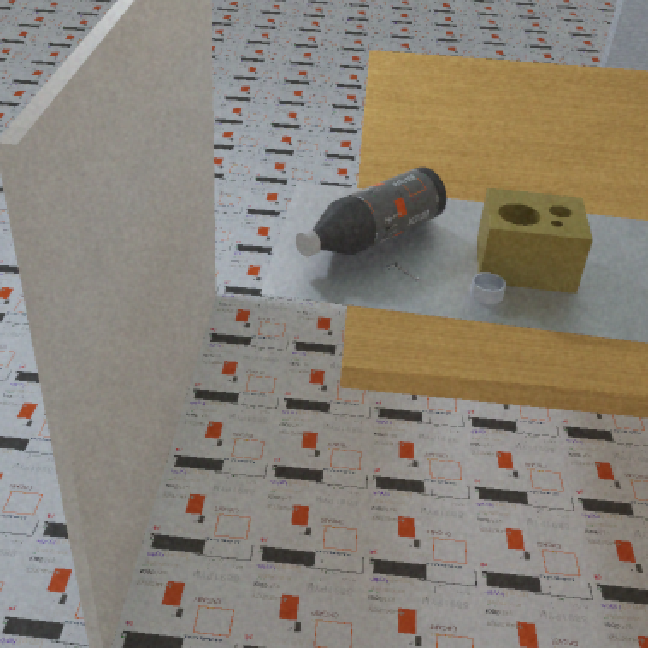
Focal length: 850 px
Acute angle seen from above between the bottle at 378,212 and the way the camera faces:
45 deg
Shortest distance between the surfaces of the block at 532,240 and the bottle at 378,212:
5 cm
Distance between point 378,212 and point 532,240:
18 cm
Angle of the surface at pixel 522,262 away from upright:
0 deg
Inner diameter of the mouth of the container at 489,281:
3 cm
